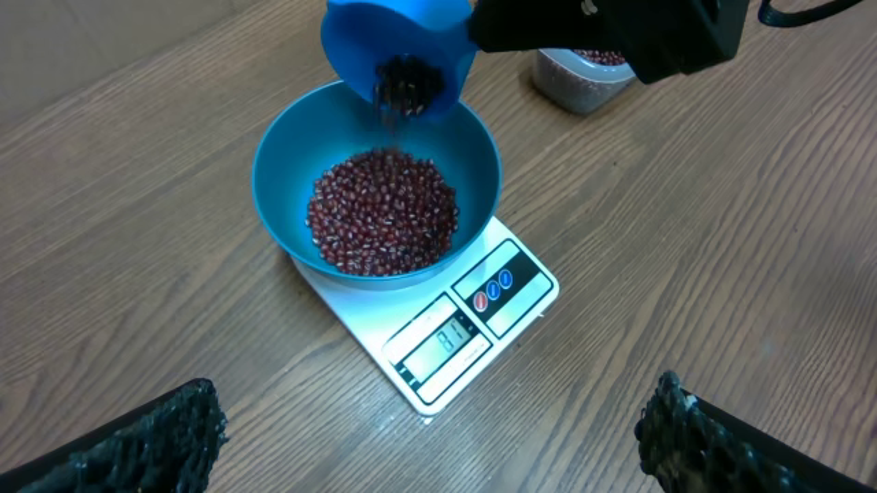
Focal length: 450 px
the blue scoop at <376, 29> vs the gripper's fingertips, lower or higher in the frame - higher
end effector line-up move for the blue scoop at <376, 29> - left 3.4 centimetres and up 7.3 centimetres
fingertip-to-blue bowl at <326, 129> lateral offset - left 9.0 centimetres
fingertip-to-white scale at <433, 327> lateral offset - left 0.5 centimetres
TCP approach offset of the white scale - 20.6 centimetres
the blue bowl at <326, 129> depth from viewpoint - 35.1 centimetres
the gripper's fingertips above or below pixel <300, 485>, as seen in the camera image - above
